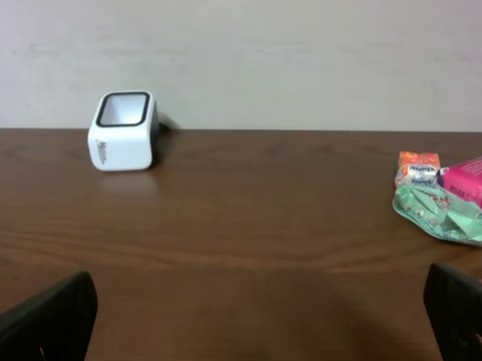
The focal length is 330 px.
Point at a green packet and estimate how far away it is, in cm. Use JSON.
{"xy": [452, 219], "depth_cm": 32.3}
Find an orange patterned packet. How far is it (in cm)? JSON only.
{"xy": [419, 164], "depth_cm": 43.5}
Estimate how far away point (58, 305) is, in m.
0.077
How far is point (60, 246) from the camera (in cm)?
35.2
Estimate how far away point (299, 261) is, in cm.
33.3
